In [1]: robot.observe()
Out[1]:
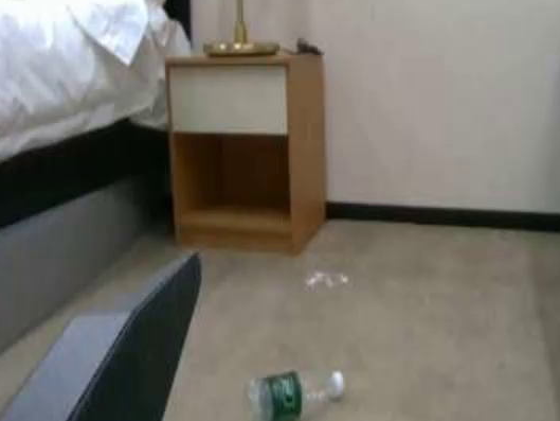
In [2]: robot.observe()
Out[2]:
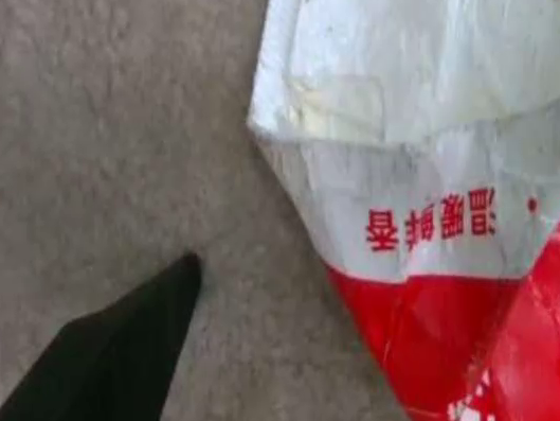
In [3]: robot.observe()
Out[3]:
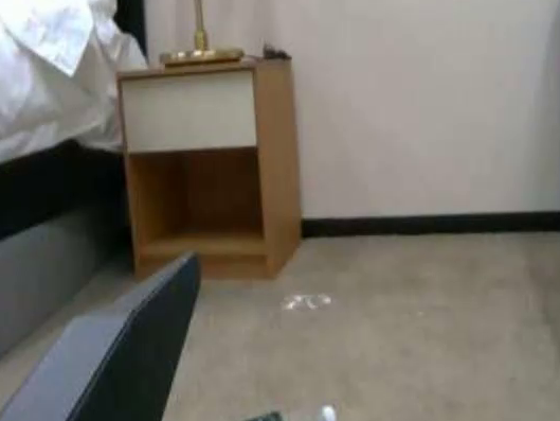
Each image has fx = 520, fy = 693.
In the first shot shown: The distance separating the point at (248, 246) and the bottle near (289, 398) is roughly 0.782 m.
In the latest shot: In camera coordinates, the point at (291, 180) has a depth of 1.592 m.
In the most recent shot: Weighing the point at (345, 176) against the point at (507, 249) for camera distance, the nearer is the point at (507, 249).
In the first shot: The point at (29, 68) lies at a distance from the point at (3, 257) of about 0.302 m.
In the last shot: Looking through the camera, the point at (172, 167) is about 1.692 m away.
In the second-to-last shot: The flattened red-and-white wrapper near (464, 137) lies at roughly 0.109 m from the camera.
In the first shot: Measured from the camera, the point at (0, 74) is 1.135 m away.
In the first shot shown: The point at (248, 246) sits 1.629 m from the camera.
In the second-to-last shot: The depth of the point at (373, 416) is 0.132 m.
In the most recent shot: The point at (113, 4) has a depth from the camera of 1.644 m.
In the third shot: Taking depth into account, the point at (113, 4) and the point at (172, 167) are 0.397 m apart.
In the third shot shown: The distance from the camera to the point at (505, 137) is 1.469 m.
